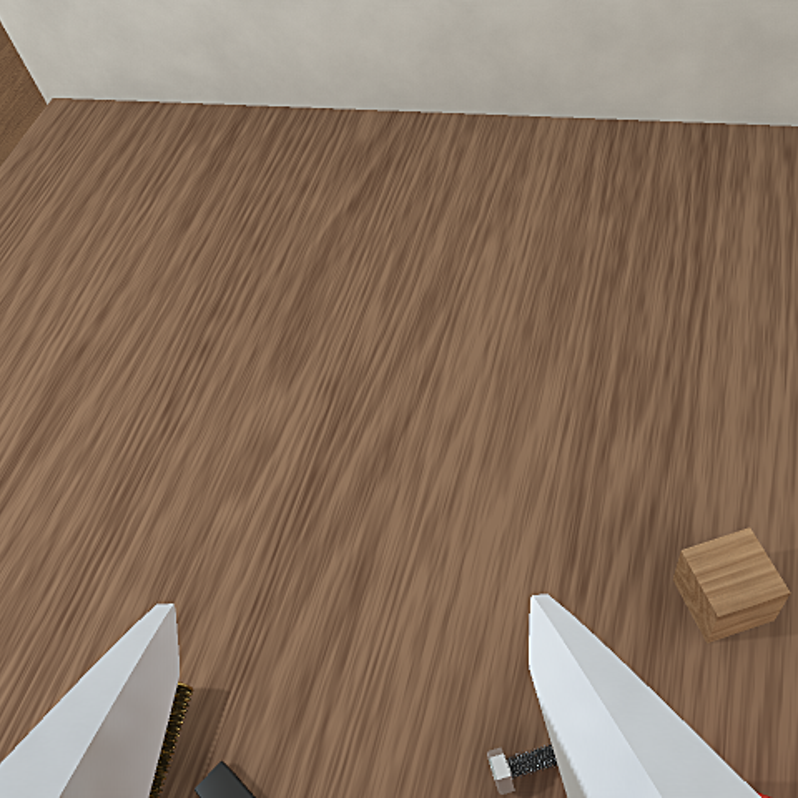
the bolt @ <519, 765> approach depth from the fingertips (inches) = 8.6
measured depth of the block @ <730, 584> (inches) = 17.1
sideways offset of the block @ <730, 584> from fingertips (inches; use signs: + is right) = +7.7
lateral gap from the jaws to the bolt @ <519, 765> (inches; count right as positive) = +3.3
lateral correction for point <512, 788> = right
left or right from the gripper to point <243, 514> = left
end effector to point <496, 446> axial (inches) = 14.9
point <243, 514> approach-axis distance ahead of gripper (inches) = 14.8
